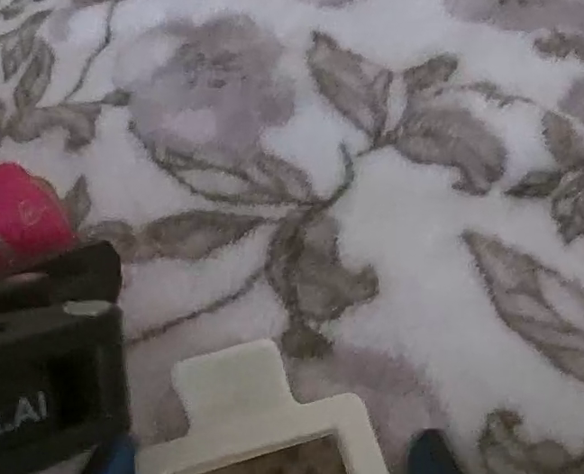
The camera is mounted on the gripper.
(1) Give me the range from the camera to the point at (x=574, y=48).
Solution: Its depth is about 182 mm.
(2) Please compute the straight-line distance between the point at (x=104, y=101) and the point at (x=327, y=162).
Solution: It comes to 82 mm.
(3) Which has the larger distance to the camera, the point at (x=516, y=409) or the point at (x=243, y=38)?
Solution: Looks like the point at (x=243, y=38).
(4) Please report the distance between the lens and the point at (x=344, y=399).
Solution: Roughly 112 mm from the viewpoint.
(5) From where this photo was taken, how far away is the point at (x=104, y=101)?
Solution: Depth: 182 mm.
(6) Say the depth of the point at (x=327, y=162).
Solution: It's about 162 mm away.
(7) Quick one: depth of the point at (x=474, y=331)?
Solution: Roughly 137 mm from the viewpoint.
